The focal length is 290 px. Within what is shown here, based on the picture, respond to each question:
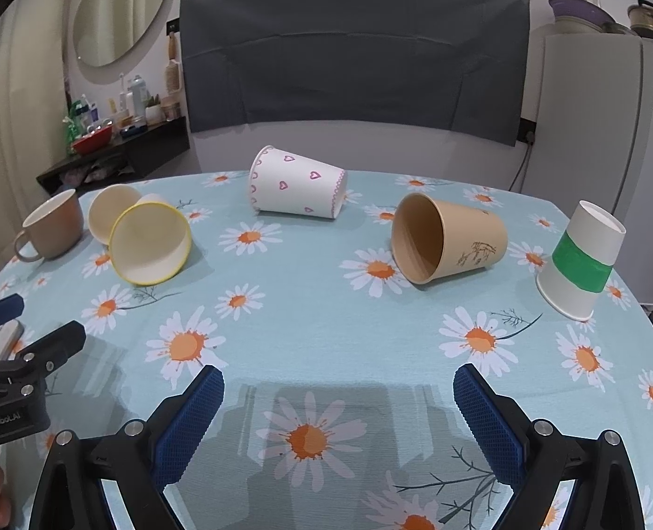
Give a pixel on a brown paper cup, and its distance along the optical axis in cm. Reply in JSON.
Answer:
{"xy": [448, 243], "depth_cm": 18.2}

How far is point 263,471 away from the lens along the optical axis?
0.111 m

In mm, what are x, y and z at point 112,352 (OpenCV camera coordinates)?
(-160, 61, 163)

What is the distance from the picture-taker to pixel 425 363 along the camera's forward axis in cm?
16.3

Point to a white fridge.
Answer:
[616, 117]

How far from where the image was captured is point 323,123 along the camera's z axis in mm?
857

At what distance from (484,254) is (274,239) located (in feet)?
0.625

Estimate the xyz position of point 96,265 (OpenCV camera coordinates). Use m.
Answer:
(-0.264, -0.006, 0.252)

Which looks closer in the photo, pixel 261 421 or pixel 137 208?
pixel 261 421

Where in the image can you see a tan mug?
(51, 231)

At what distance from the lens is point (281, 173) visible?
0.275 meters

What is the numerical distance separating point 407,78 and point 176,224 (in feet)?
2.719

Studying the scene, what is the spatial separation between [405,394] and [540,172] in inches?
38.03

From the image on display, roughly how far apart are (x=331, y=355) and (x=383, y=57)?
880 millimetres

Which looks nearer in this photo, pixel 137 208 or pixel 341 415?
pixel 341 415

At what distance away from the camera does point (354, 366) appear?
163 mm

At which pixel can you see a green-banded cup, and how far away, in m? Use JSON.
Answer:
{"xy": [581, 262], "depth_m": 0.168}

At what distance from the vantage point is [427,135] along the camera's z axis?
831mm

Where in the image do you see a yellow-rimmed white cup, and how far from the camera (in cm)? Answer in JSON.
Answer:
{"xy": [151, 243], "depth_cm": 21.6}

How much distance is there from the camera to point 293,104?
82.1cm

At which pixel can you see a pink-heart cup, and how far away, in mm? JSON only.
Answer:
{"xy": [296, 187], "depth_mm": 276}

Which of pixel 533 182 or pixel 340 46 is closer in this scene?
pixel 340 46

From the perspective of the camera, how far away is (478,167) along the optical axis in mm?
858
